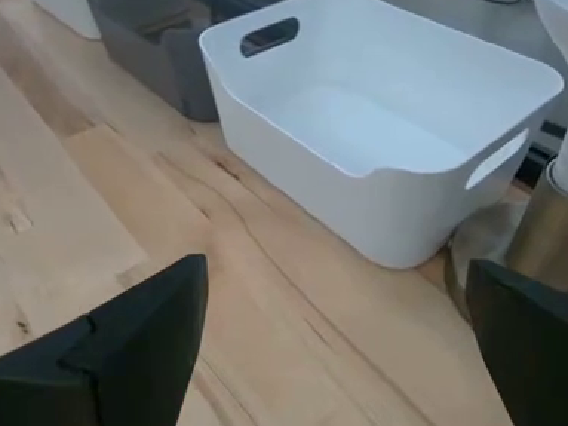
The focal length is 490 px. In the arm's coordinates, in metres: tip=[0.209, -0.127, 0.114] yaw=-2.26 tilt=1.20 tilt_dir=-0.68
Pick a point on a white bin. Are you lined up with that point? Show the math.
White bin: pixel (383, 112)
Spot straight below the gripper: below the picture
Offset right in the picture ≈ 0.059 m
Offset up in the picture ≈ 0.264 m
Picture right, in the arm's axes = (cos(yaw), sin(yaw)) = (cos(-2.26), sin(-2.26)) = (-0.636, -0.772)
Picture up, in the arm's axes = (-sin(yaw), cos(yaw)) = (0.772, -0.636)
Move = offset right × picture right + offset up × picture up = 0.059 × (-0.636, -0.772) + 0.264 × (0.772, -0.636) = (0.166, -0.213) m
Goal = tip + move = (0.209, -0.127) + (0.166, -0.213) = (0.375, -0.340) m
Length of the move = √(0.166² + (-0.213)²) = 0.270 m
Lined up (within 0.02 m)? 0.270 ≥ 0.02, so no
